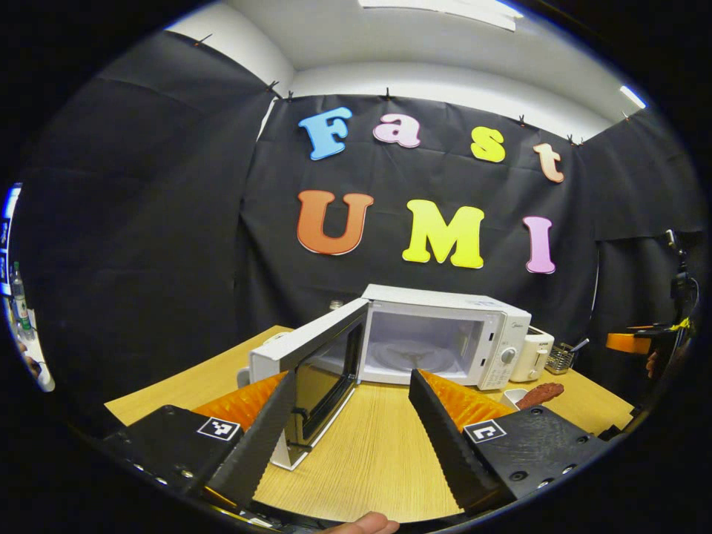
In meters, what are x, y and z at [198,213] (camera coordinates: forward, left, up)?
(0.700, 0.569, 0.219)

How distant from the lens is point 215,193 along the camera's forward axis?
75.1cm

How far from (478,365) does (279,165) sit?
1.097 metres

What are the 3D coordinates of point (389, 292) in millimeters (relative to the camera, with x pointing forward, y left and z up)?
(588, -85, -73)

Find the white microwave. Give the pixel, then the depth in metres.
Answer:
(476,333), 0.478 metres

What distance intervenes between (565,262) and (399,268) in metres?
0.818

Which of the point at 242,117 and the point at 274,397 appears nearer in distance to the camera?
the point at 274,397

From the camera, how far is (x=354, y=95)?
0.939m

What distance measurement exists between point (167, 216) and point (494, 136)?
57.86 inches

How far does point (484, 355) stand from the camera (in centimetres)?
45.3

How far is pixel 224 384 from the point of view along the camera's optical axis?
0.382 m

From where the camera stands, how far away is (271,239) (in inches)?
35.54

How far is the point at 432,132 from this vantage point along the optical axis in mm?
917

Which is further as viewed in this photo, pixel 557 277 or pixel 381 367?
pixel 557 277

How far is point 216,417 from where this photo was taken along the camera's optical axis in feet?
0.234

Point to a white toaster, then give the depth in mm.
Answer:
(534, 354), 448 mm

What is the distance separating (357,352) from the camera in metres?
0.452

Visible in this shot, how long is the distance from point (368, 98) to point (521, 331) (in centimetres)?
130.9

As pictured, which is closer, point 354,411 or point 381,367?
point 354,411
